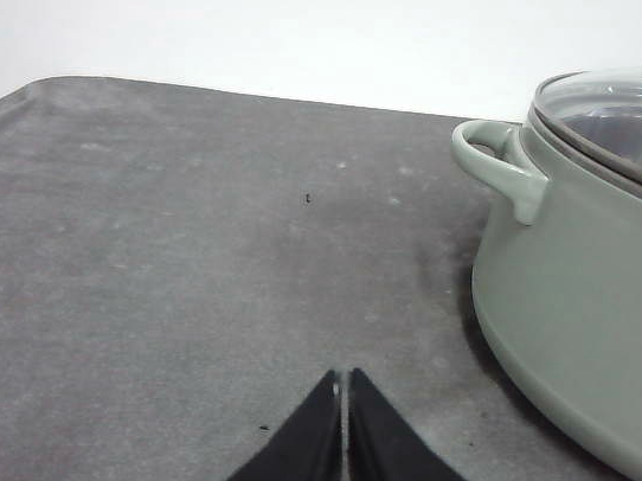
Is the steamer @ (604, 293) at a shallower depth than the spot at (257, 172)? Return a boolean.
Answer: True
How far does the spot at (386, 412) lie from the point of view of this shot? Tell me briefly.
Answer: Around 8.7 centimetres.
Guess how far the spot at (312, 395) is from the lens. Tell me briefly.
Answer: I'd say 9.5 centimetres.
Tell me the distance between the camera and the spot at (212, 423). Tell me briefly.
Answer: Estimated at 25.9 centimetres.
